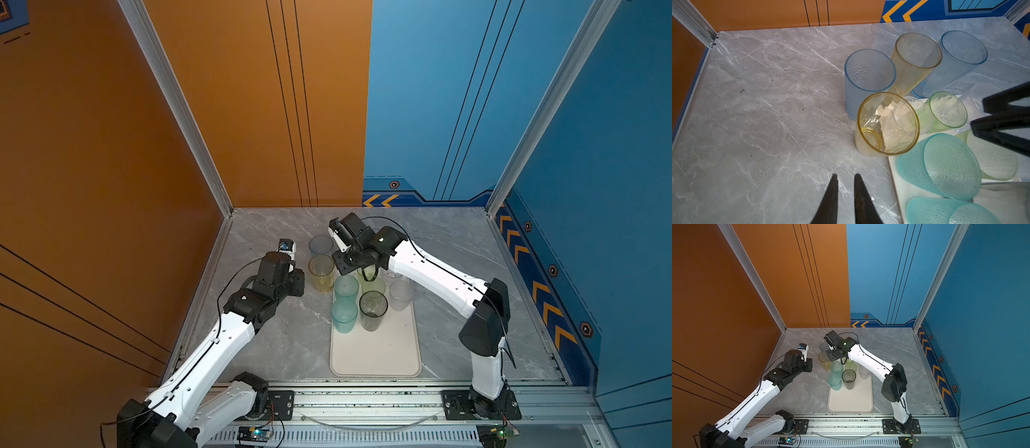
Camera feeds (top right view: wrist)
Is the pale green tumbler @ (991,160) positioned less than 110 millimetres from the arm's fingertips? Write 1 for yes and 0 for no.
0
